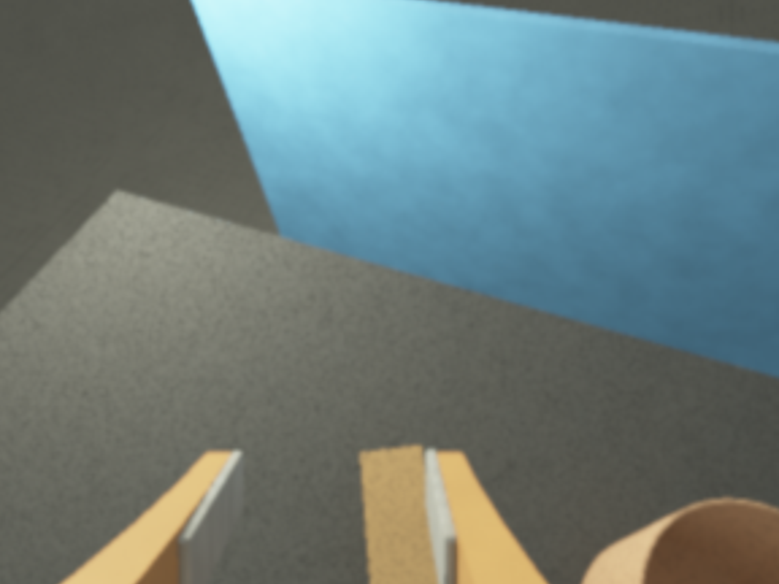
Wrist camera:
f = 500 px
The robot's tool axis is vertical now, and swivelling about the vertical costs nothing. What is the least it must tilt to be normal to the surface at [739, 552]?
90 deg.

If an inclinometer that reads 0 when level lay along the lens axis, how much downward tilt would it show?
57 deg.

